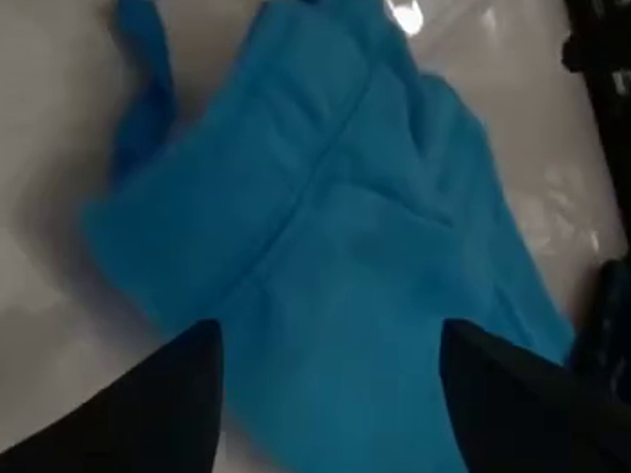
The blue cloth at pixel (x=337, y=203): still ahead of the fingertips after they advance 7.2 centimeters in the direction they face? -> yes
